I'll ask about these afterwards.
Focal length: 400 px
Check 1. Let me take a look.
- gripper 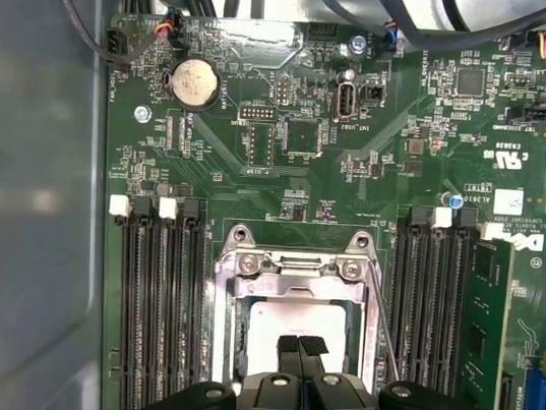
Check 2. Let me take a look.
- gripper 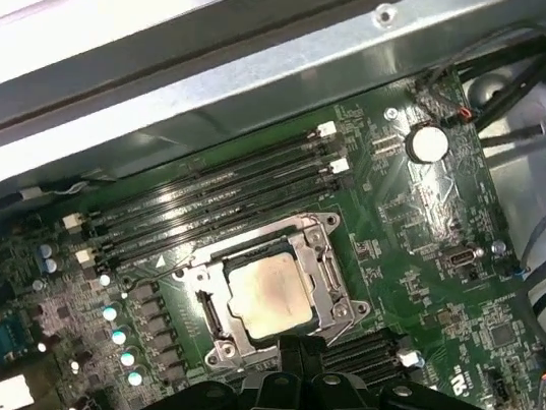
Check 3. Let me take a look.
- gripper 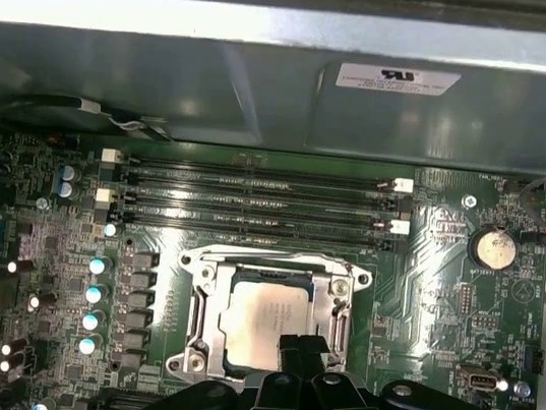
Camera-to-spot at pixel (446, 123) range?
141 mm
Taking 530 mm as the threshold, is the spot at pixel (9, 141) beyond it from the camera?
no
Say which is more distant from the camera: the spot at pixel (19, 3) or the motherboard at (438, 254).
the motherboard at (438, 254)
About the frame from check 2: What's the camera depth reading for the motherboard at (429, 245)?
238 mm
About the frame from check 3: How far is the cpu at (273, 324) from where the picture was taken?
208 mm
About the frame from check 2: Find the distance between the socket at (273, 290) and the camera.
233 mm
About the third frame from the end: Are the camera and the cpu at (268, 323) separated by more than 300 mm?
no
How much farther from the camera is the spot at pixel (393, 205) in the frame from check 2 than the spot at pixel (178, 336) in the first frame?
47 mm
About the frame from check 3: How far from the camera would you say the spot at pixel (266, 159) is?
219 mm
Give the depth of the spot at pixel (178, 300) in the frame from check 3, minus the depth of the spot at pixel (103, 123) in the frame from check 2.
132 mm
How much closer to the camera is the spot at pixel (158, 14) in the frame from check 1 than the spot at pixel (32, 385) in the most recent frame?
38 mm
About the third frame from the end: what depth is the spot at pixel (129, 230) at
183 mm
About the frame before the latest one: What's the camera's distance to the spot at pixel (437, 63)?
222 mm
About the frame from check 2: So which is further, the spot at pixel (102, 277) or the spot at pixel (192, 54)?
the spot at pixel (102, 277)
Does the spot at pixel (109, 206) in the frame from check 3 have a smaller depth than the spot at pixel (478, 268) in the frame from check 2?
yes
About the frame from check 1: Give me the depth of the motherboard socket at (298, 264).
183 mm
